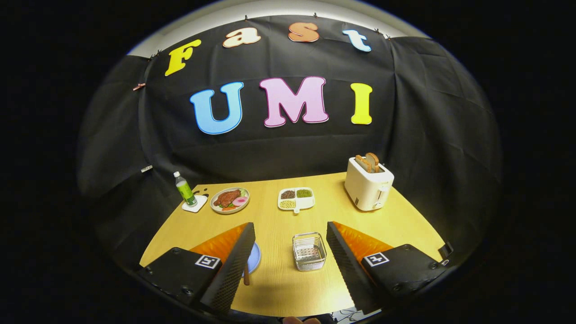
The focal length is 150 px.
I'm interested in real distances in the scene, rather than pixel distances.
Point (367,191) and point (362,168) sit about 0.099 metres from each other.
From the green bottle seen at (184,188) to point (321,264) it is 0.679 metres.
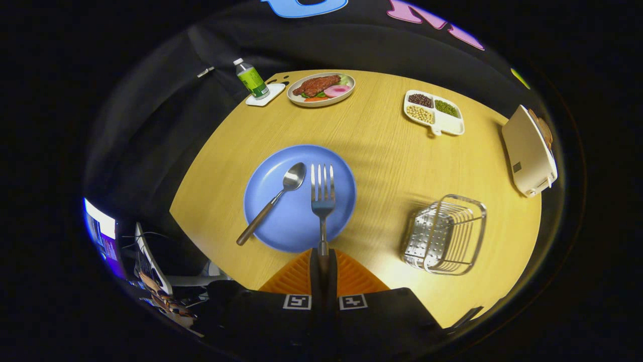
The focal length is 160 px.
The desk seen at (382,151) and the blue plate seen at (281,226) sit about 0.237 metres from each other.
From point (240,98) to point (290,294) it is 1.055 metres.
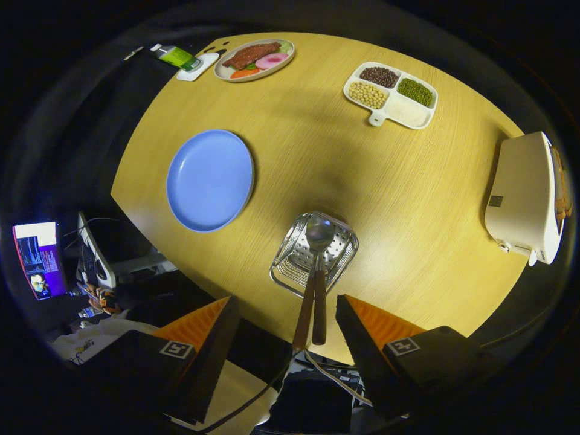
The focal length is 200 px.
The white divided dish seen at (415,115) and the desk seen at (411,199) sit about 0.168 metres from each other.
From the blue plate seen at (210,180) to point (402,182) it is 0.330 metres.
